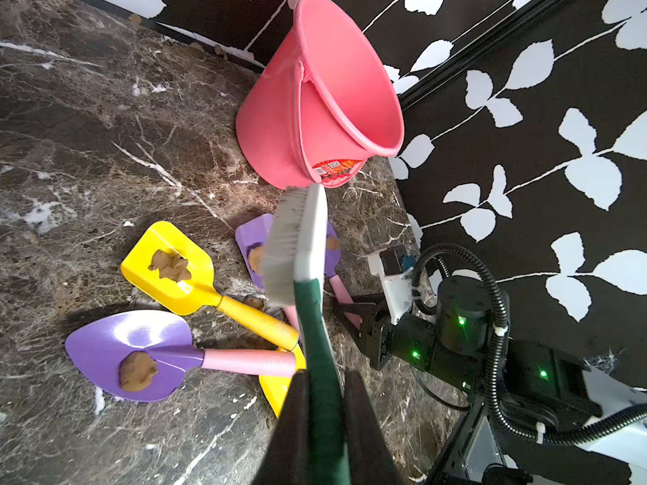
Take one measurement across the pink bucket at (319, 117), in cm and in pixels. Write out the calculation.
Real size ≈ 24.3 cm
Opposite edges: (237, 137), (379, 58)
Size in the image = sqrt((379 - 237)^2 + (137 - 58)^2) = 162 px
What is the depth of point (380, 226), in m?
0.651
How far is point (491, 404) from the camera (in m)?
0.295
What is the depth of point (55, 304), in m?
0.234
